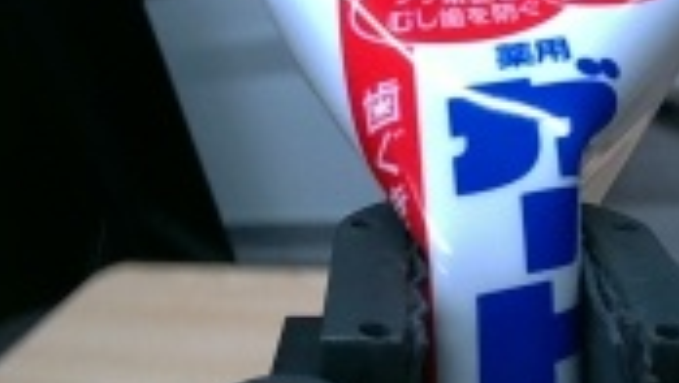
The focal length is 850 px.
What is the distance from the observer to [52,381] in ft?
1.866

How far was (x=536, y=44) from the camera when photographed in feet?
0.297

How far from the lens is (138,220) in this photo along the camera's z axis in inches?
61.83

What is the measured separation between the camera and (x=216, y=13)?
1.604 metres

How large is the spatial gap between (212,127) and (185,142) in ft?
0.599

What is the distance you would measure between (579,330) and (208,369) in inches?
18.22

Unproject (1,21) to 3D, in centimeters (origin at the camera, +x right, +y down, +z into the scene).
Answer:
(-53.2, -26.9, 140.5)

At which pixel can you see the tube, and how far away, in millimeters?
[505,259], 86 millimeters

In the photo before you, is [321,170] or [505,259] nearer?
[505,259]

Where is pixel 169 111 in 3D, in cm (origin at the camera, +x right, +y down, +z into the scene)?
(-29.6, -14.1, 153.8)

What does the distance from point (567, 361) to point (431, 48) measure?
0.036 m

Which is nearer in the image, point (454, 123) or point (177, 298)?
point (454, 123)

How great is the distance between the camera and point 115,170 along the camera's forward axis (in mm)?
1528

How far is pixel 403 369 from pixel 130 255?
1579 millimetres

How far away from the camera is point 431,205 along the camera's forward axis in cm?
8.8

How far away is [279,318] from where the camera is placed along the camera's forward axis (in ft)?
1.830

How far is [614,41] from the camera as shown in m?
0.091

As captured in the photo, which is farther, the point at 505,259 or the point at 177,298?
the point at 177,298
